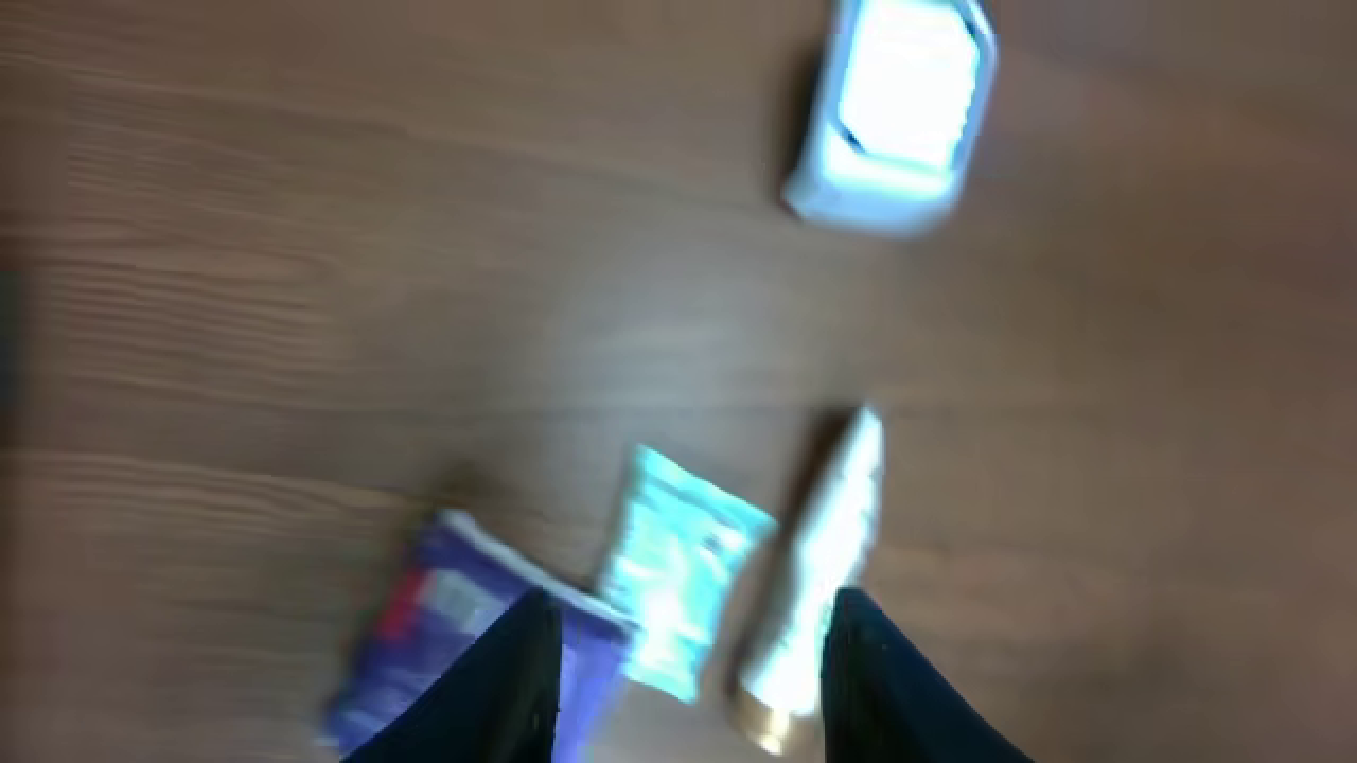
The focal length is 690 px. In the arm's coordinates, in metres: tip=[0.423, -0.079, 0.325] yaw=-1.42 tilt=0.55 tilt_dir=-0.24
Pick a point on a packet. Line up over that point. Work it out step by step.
Packet: pixel (694, 530)
Spot straight below the gripper: (554, 466)
Offset right in the image: about 0.079 m
Offset up in the image: about -0.036 m
Image right, in the arm's axes = (cos(yaw), sin(yaw)) = (cos(-1.42), sin(-1.42)) = (0.150, -0.989)
Image up, in the arm's axes = (-sin(yaw), cos(yaw)) = (0.989, 0.150)
Move = offset right * image right + offset up * image up = 0.079 * (0.150, -0.989) + (-0.036) * (0.989, 0.150) = (-0.024, -0.084) m
New position = tip + move = (0.423, -0.079) + (-0.024, -0.084) = (0.399, -0.163) m
Length of the move = sqrt((-0.024)^2 + (-0.084)^2) = 0.087 m
Lined up before moving (within 0.02 m)? 0.087 >= 0.02, so no
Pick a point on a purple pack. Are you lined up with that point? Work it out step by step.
Purple pack: pixel (469, 575)
Spot straight below the gripper: (554, 466)
Offset right in the image: about -0.045 m
Offset up in the image: about -0.050 m
Image right, in the arm's axes = (cos(yaw), sin(yaw)) = (cos(-1.42), sin(-1.42)) = (0.150, -0.989)
Image up, in the arm's axes = (-sin(yaw), cos(yaw)) = (0.989, 0.150)
Move = offset right * image right + offset up * image up = -0.045 * (0.150, -0.989) + (-0.050) * (0.989, 0.150) = (-0.056, 0.037) m
New position = tip + move = (0.423, -0.079) + (-0.056, 0.037) = (0.367, -0.042) m
Length of the move = sqrt((-0.056)^2 + 0.037^2) = 0.067 m
Lined up (within 0.02 m)? 0.067 >= 0.02, so no
